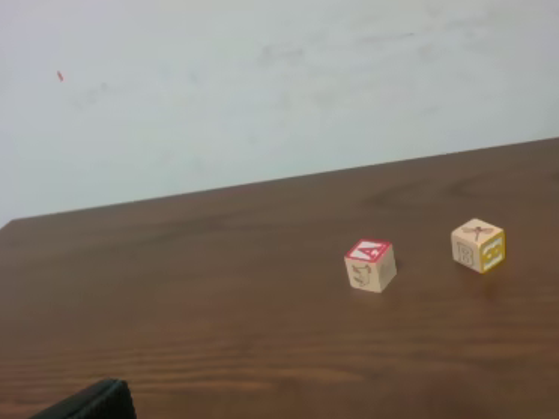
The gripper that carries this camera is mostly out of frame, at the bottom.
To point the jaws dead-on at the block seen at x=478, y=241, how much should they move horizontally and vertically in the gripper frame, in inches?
Right by 3.8 in / down by 3.9 in.
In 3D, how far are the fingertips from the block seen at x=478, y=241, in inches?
Around 11.9 in.
